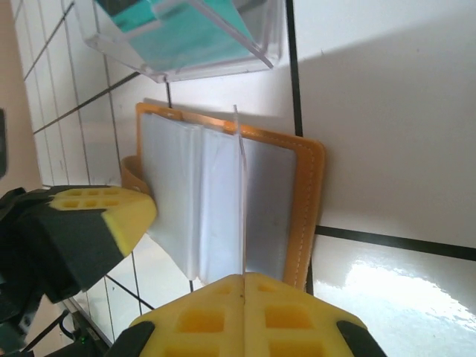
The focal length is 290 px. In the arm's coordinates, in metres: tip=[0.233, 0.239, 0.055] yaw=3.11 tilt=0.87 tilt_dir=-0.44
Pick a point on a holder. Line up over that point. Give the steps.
Holder: at (309, 201)
Going straight down, the gripper lands at: (324, 250)
Gap right in the image ≈ -0.005 m
Gap up in the image ≈ 0.021 m
Image right, in the arm's axes = (cos(yaw), sin(yaw)) = (cos(3.11), sin(3.11)) = (-1.000, 0.032)
Image up, in the arm's axes = (-sin(yaw), cos(yaw)) = (-0.032, -1.000)
Move = gap right * image right + gap up * image up = -0.005 * (-1.000, 0.032) + 0.021 * (-0.032, -1.000) = (0.004, -0.021) m
New position = tip + move = (0.233, 0.239) + (0.004, -0.021) = (0.237, 0.218) m
Distance to move = sqrt(0.004^2 + (-0.021)^2) = 0.021 m
Lined up to begin with (within 0.02 m)? 0.021 >= 0.02, so no
